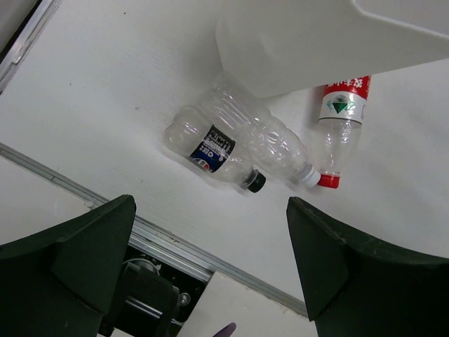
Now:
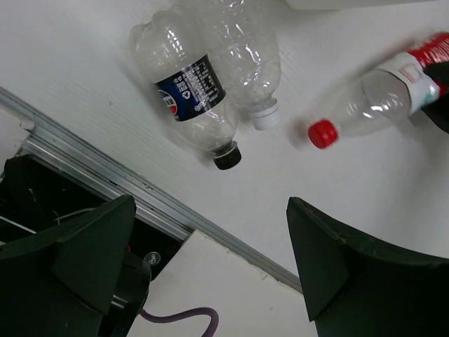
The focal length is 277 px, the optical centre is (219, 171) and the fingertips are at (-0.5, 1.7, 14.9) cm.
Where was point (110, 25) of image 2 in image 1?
[148, 133]
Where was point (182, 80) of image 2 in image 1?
[204, 147]
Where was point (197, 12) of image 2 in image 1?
[200, 104]
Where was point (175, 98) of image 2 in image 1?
[205, 159]
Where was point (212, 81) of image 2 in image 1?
[222, 138]
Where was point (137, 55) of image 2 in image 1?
[172, 143]
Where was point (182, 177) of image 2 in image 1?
[200, 228]
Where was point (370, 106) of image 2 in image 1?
[340, 132]
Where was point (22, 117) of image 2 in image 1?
[84, 199]
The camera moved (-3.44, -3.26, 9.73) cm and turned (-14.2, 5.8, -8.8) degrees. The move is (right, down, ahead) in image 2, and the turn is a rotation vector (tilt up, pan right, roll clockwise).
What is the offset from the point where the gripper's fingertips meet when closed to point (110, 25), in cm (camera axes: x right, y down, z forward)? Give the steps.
Same point in image 1: (148, 133)
Lens distortion: too large to triangulate
Depth: about 25.1 cm
Right of the camera: about -10.0 cm
Down from the camera: about -13.4 cm
Offset = (right, down, depth) - fingertips = (-10.0, -13.4, 25.1) - (-0.5, 1.7, 14.9) = (-9.5, -15.1, 10.2) cm
If I closed now, would that point be between the fingertips? no
